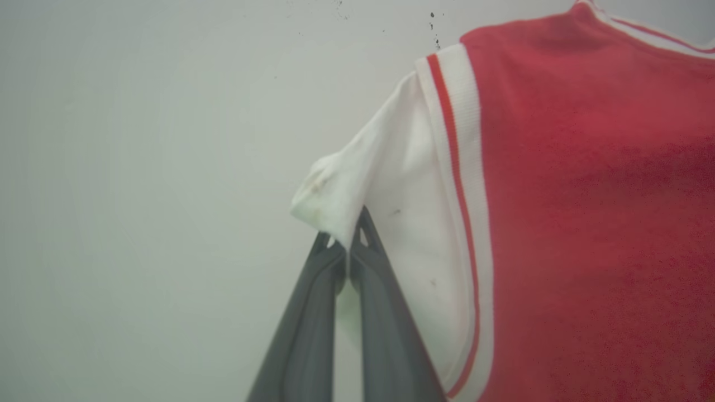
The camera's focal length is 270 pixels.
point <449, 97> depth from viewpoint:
0.149 metres
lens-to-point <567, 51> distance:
0.161 metres
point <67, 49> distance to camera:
0.170 metres
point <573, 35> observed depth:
0.162 metres
